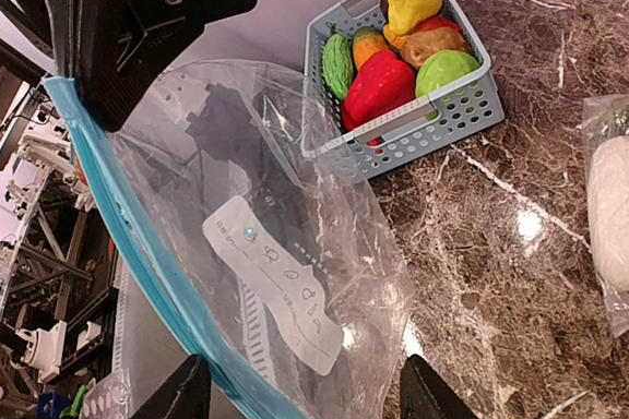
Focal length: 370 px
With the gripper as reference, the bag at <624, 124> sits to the right.
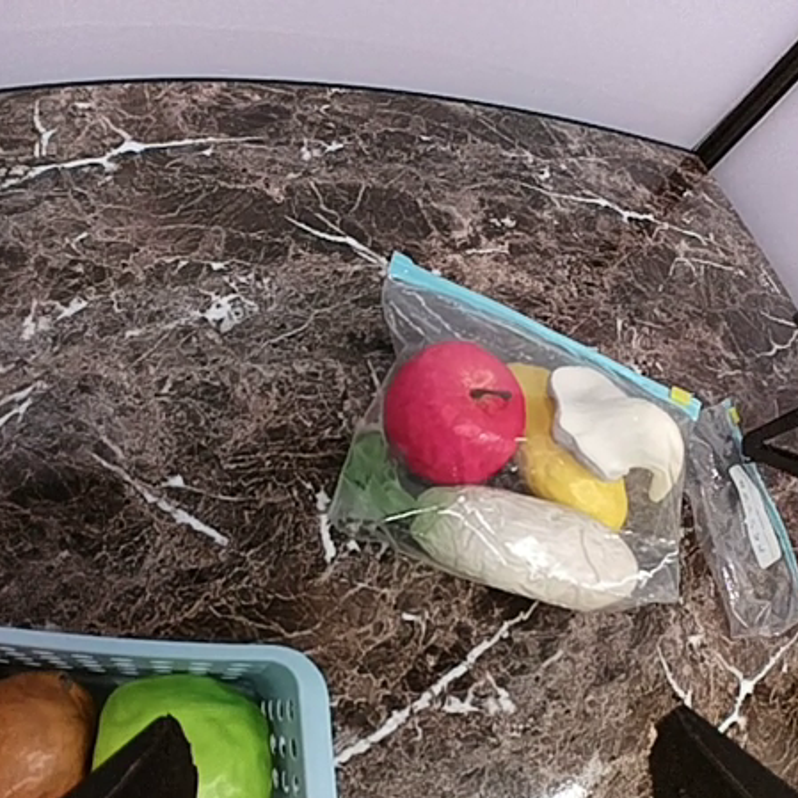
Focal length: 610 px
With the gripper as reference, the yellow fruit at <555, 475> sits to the right.
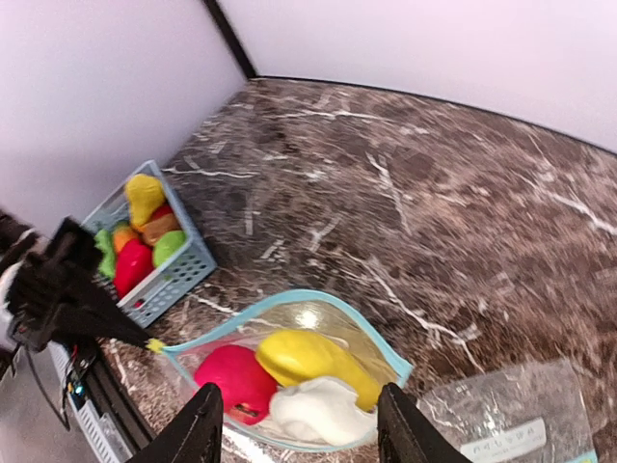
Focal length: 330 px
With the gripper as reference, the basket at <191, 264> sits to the left.
